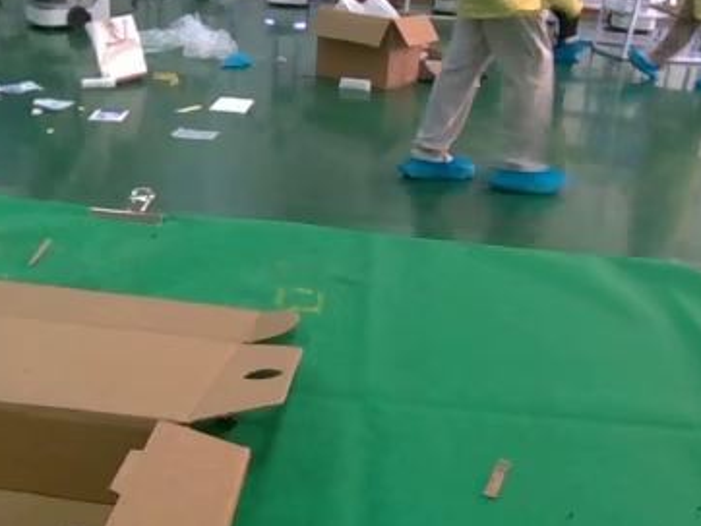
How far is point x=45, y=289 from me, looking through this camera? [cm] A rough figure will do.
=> Roughly 61 centimetres
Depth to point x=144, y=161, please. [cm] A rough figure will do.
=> Roughly 303 centimetres
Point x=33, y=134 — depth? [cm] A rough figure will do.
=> Roughly 317 centimetres
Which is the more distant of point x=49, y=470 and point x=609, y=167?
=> Point x=609, y=167
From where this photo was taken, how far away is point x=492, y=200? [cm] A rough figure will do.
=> Roughly 291 centimetres
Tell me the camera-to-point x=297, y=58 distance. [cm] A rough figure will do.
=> Roughly 462 centimetres
